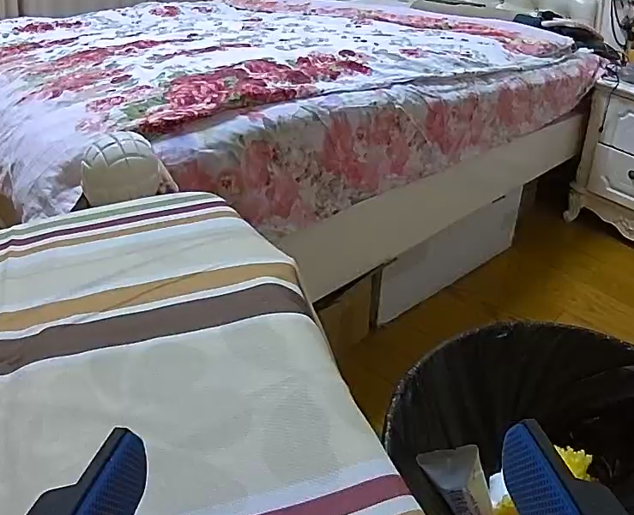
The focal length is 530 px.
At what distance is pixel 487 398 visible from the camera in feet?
1.314

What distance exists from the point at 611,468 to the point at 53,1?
117.40 inches

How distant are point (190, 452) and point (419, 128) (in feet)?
2.812

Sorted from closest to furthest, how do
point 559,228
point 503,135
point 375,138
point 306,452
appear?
point 306,452, point 375,138, point 503,135, point 559,228

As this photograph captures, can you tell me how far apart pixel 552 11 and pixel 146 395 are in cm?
218.1

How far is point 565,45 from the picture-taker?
143.0 centimetres

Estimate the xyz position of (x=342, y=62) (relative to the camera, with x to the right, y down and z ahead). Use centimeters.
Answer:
(4.7, -36.5, 93.3)

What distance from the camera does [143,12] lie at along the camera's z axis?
1953 millimetres

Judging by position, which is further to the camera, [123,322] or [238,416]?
[123,322]

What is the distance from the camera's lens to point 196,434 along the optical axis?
222 millimetres

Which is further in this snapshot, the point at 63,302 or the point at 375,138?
the point at 375,138

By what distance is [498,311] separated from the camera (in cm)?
133.1

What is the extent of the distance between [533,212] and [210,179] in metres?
1.483

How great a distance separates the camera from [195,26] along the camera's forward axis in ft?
4.850

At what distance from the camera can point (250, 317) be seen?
29.6 cm

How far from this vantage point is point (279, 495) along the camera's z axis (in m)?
0.197

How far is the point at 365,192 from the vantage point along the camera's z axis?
92.5 cm

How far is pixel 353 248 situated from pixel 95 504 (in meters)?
0.898

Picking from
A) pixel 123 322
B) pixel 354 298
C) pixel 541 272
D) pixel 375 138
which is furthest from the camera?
pixel 541 272

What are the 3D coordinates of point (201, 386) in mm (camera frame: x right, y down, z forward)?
(-57, 63, 249)

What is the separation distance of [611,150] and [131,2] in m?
2.557

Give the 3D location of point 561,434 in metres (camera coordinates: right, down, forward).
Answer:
(0.220, 0.155, 0.416)

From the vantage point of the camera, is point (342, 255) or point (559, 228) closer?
point (342, 255)
